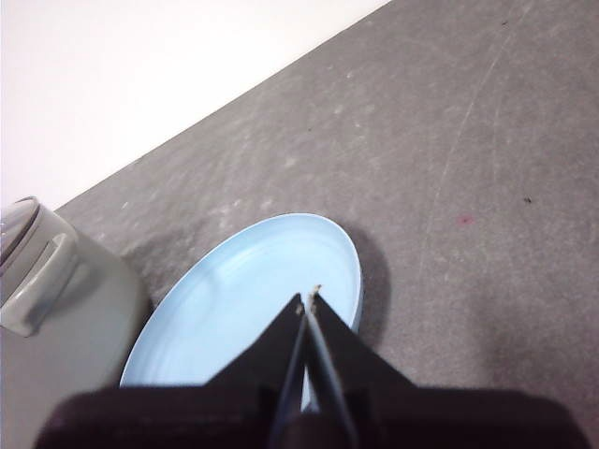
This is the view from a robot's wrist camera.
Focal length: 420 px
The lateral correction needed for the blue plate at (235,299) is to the left.
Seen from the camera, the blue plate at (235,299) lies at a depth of 0.345 m.
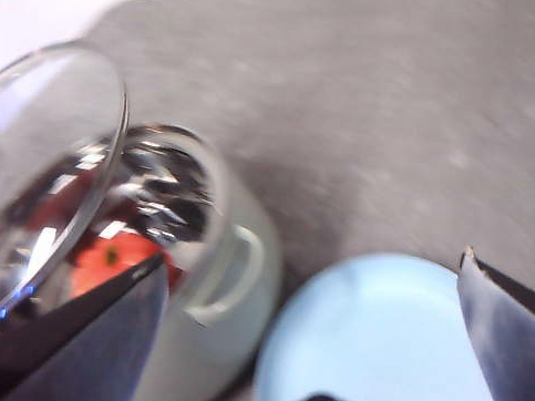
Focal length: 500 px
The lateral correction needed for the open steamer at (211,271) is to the left.
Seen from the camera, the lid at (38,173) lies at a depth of 0.462 m.
